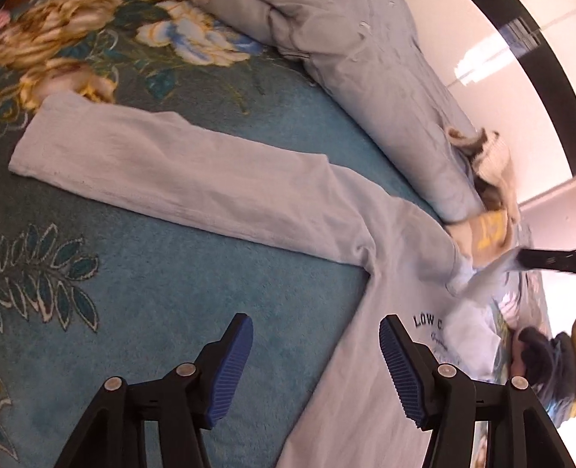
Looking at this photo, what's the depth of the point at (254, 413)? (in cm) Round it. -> 14 cm
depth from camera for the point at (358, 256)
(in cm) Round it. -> 25 cm
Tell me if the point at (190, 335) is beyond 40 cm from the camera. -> No
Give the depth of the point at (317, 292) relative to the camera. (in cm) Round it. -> 21 cm
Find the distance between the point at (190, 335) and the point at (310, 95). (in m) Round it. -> 0.32 m
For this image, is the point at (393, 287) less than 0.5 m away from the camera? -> Yes
